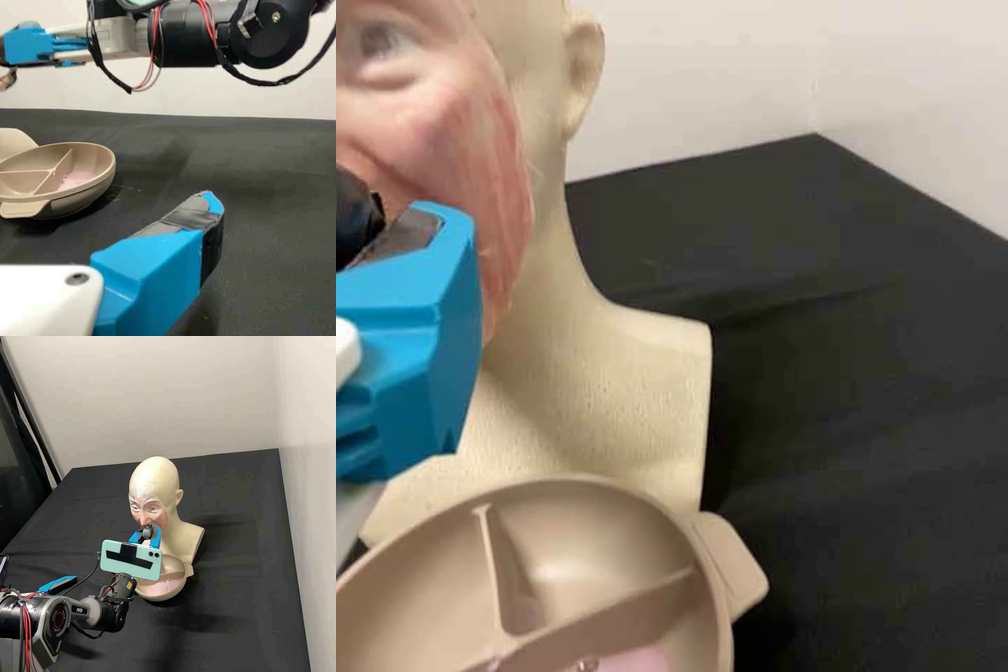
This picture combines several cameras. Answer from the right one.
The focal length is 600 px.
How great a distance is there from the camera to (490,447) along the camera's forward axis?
1.060 ft

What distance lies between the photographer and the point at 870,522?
309mm

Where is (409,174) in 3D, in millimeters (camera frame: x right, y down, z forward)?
(-87, -54, 199)

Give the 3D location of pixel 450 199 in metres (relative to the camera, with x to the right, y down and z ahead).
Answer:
(-0.077, -0.048, 0.210)

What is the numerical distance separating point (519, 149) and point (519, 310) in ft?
0.320

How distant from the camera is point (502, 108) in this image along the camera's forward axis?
0.704 ft

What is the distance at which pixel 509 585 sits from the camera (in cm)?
28.5

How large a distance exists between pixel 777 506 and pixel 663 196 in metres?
0.575

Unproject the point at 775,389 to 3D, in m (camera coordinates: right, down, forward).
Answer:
(0.071, 0.037, 0.415)

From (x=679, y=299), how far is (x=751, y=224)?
0.178m

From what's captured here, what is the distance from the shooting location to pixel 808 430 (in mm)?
374

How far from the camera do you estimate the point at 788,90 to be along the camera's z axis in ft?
3.023

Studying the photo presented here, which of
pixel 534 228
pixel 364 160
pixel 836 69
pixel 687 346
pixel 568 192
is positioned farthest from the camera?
pixel 568 192

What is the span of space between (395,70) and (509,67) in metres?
0.050

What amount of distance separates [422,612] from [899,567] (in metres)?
0.225

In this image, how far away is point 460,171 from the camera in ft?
0.682

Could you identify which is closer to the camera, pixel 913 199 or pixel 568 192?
pixel 913 199

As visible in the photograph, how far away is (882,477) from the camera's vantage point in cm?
33.2

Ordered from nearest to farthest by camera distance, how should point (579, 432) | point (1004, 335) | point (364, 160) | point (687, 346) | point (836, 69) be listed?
point (364, 160), point (579, 432), point (687, 346), point (1004, 335), point (836, 69)

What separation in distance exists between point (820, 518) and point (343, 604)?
22.9 centimetres

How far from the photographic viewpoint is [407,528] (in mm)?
291

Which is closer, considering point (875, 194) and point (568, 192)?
point (875, 194)
